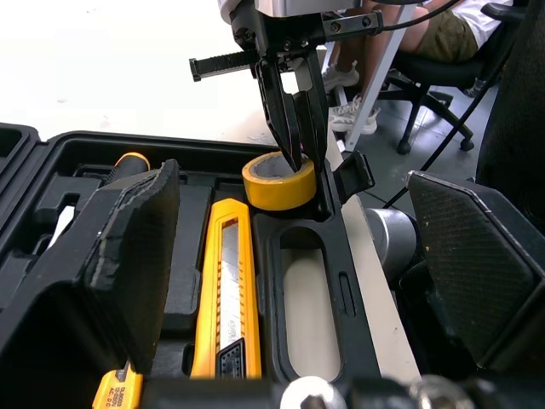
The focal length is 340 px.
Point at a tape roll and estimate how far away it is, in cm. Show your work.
Position in the image: (272, 187)
Opposite edges: (245, 188), (314, 174)
Size in the image = √((314 − 245)² + (188 − 174)²) = 70 px
Actual size ≈ 4.5 cm
Depth = focal length × actual size / size in the image = 340 × 4.5 / 70 = 21.9 cm
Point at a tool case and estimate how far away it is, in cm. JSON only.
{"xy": [345, 282], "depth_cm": 17.8}
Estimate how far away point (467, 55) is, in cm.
110.1
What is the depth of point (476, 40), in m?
1.069
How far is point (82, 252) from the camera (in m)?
0.056
